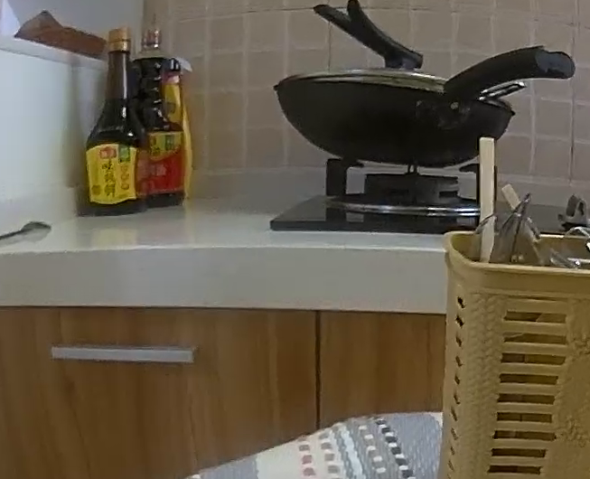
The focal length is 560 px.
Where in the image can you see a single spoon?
(7, 236)

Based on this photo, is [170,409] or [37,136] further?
[37,136]

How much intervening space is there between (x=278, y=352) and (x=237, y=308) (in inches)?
2.02

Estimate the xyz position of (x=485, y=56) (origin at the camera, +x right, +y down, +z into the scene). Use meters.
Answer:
(0.336, -0.346, 0.938)

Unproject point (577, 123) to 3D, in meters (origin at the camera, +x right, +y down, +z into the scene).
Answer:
(0.513, -0.237, 0.927)

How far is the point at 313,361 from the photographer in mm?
455

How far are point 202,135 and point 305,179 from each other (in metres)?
0.212

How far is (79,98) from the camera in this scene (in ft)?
2.615

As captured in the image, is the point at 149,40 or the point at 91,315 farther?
the point at 149,40

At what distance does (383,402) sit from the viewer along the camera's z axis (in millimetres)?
454

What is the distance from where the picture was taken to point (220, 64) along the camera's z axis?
39.71 inches

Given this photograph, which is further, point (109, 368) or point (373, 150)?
point (373, 150)

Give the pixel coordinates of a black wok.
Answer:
[398, 117]

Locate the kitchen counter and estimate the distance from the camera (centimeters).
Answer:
[181,261], 44.1 centimeters

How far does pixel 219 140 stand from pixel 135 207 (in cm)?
30.2

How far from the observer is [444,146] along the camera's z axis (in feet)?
2.066

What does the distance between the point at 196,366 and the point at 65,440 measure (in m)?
0.176

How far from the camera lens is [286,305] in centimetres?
43.4

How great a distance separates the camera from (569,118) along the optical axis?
92.8cm

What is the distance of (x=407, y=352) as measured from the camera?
44.2 centimetres
